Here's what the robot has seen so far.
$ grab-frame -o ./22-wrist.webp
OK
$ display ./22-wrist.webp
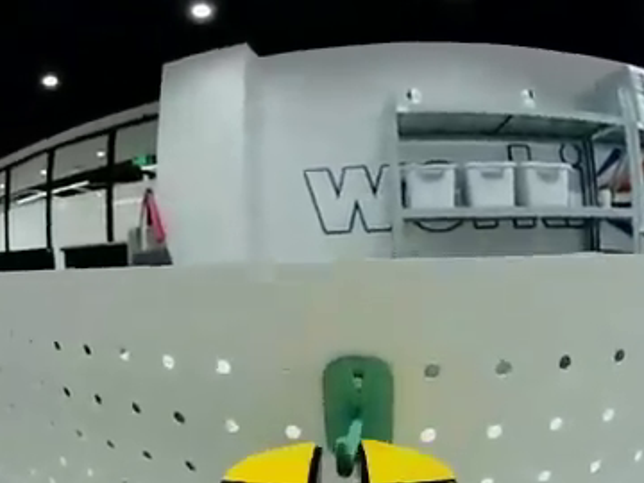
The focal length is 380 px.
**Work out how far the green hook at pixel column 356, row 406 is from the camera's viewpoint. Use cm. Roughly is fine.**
Approx. 13 cm

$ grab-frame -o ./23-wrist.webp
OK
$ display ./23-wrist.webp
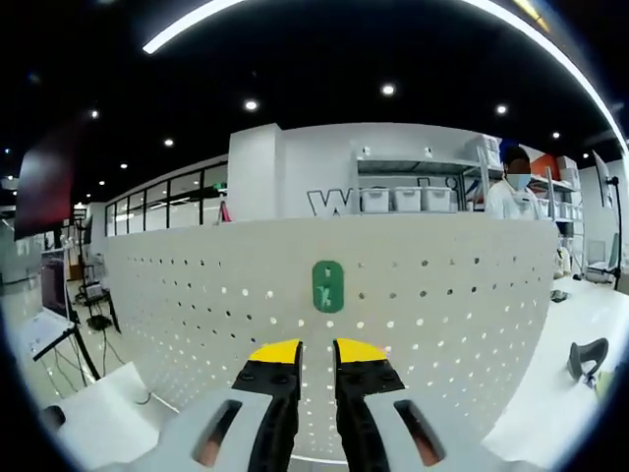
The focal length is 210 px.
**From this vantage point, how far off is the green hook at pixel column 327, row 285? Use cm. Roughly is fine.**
Approx. 16 cm

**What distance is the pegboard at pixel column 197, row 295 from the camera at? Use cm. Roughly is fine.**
Approx. 19 cm

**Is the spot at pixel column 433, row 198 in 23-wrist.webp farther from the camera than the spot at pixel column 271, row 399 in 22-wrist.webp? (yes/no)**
Yes

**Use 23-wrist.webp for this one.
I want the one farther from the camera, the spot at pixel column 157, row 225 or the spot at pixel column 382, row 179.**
The spot at pixel column 157, row 225

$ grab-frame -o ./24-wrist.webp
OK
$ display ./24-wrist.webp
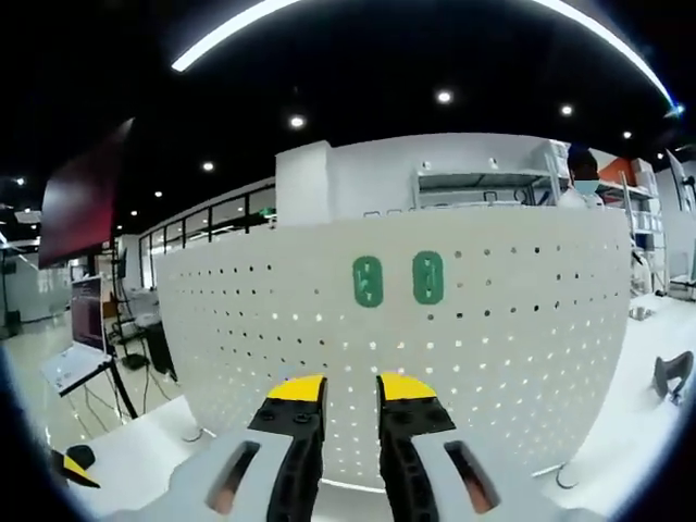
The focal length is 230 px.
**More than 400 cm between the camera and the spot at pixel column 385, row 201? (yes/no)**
No

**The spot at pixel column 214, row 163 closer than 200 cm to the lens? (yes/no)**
No

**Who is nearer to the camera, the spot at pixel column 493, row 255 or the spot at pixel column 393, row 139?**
The spot at pixel column 493, row 255

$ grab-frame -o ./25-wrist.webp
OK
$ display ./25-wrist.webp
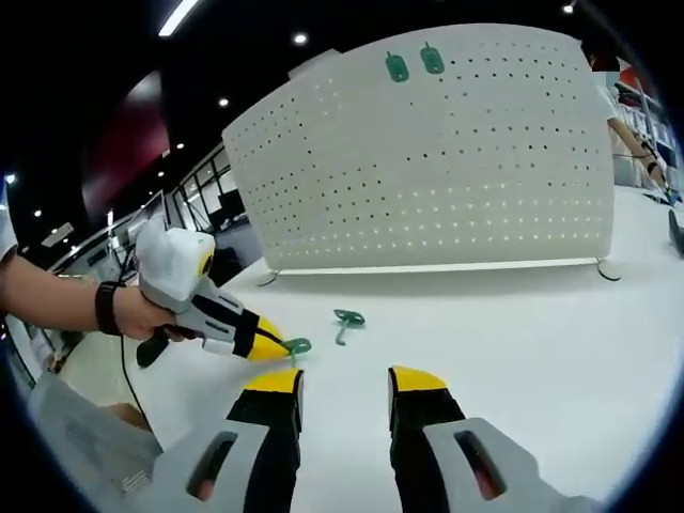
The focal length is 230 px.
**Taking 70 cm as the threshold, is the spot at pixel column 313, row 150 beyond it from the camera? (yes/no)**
No

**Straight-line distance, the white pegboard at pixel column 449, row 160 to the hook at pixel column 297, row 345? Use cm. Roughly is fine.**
Approx. 30 cm

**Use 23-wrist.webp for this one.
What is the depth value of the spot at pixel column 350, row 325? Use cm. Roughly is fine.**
Approx. 16 cm

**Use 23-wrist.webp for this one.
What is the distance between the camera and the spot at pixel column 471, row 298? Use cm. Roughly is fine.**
Approx. 14 cm

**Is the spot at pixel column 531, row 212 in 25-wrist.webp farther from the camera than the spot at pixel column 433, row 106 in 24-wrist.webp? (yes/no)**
No

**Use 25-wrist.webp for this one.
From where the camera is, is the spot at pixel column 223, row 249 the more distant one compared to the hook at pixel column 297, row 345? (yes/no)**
Yes

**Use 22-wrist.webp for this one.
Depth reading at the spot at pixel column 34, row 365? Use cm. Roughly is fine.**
Approx. 16 cm

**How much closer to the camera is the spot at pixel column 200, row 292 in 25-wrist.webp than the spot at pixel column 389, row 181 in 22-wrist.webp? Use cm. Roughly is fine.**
227 cm

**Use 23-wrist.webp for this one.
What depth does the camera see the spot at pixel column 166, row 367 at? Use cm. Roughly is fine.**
Approx. 23 cm

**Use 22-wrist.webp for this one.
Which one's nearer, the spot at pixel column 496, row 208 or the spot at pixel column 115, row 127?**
The spot at pixel column 496, row 208

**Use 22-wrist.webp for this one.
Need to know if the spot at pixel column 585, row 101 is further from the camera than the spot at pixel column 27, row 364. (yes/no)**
Yes

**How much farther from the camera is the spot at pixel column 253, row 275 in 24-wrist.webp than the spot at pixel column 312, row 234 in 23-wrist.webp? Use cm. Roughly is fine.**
7 cm

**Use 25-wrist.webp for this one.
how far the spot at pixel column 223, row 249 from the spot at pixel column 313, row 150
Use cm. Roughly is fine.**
Approx. 245 cm

